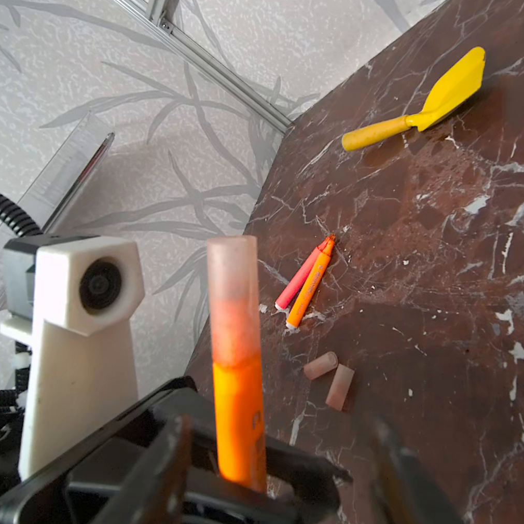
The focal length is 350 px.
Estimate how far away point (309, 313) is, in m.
0.44
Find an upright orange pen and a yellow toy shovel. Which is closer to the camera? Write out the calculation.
Upright orange pen: at (237, 422), depth ≈ 10.4 cm
Yellow toy shovel: at (435, 102), depth ≈ 40.9 cm
Depths: 10.4 < 40.9
Answer: upright orange pen
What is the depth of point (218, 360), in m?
0.10
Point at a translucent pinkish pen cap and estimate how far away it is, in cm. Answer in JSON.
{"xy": [232, 292], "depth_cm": 9.9}
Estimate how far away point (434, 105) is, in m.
0.41
